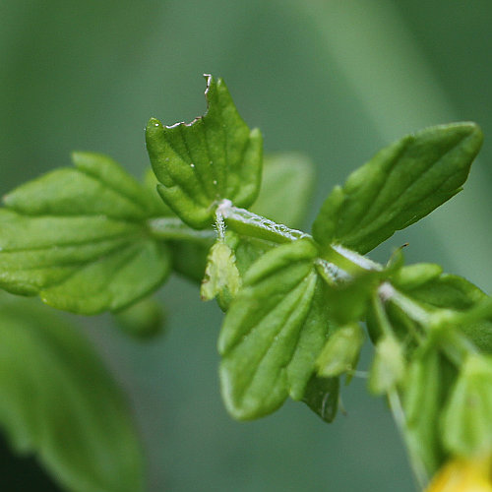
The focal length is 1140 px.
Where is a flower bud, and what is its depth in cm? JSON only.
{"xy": [387, 365], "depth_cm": 7.4}
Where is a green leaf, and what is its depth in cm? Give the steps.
Position in the image: (274, 332)
Edges: (246, 418), (301, 239)
Size in pixels = sqrt((301 - 246)^2 + (418 - 239)^2) = 187 px
Real size ≈ 1.4 cm
Depth = focal length * real size / size in pixels = 1140 * 1.4 / 187 = 8.5 cm
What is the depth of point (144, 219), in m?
0.102
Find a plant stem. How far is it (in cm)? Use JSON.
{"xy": [257, 224], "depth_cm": 8.7}
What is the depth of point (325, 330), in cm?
8.5
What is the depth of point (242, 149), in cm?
9.2
